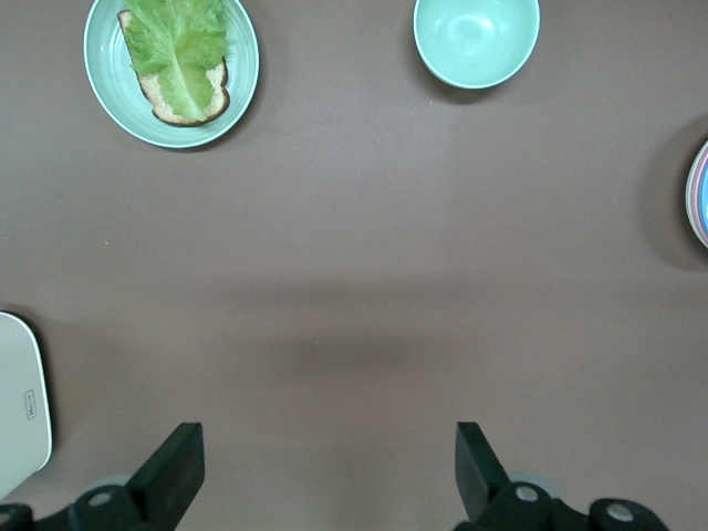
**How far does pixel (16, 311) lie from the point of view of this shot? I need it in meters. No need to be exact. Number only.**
0.57

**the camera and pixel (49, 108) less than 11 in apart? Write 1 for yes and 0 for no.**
0

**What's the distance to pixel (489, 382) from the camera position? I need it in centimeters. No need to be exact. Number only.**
58

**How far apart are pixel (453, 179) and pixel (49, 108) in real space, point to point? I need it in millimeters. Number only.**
503

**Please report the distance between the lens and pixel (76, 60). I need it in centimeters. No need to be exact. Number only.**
51

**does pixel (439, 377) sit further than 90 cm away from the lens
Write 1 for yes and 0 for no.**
0

